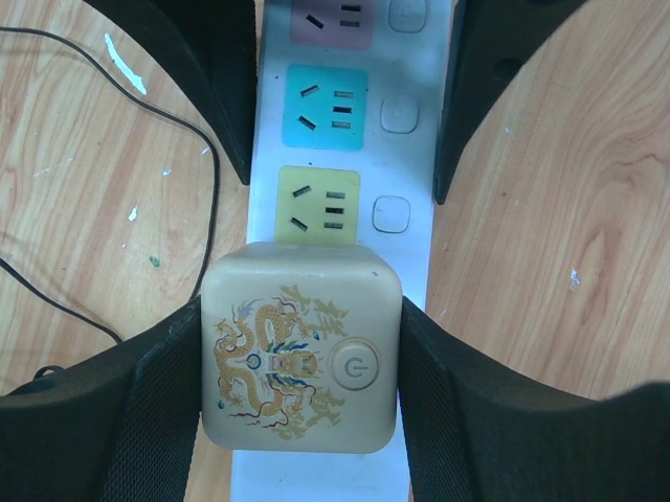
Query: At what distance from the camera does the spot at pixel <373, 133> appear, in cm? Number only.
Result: 18.7
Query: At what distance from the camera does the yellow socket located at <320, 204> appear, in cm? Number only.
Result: 18.8
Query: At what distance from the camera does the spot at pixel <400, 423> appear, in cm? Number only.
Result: 17.7
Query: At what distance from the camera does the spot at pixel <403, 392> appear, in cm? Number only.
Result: 12.7
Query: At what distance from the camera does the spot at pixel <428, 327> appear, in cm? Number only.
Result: 11.5
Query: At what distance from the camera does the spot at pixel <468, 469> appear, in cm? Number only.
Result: 7.3
